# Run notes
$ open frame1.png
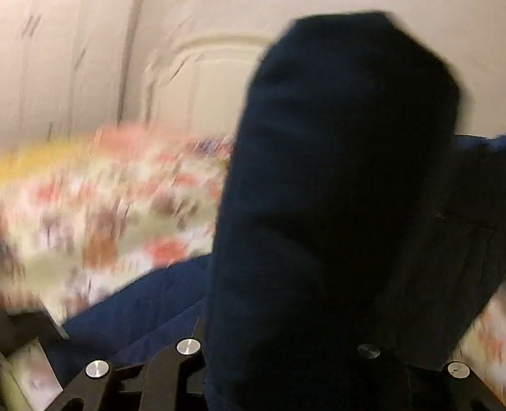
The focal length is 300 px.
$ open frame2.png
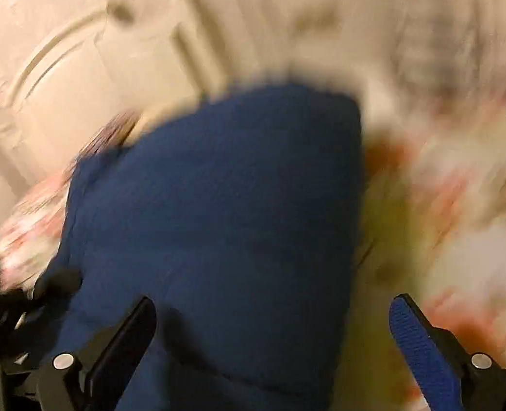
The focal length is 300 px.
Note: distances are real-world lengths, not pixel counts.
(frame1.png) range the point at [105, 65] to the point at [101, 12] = 43 cm
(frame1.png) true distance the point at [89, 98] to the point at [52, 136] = 40 cm
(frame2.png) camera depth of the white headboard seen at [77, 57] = 102 cm
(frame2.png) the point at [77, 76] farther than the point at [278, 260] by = 97 cm
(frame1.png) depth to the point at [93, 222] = 43 cm
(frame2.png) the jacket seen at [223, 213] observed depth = 13 cm
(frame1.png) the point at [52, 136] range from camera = 179 cm
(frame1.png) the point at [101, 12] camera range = 168 cm
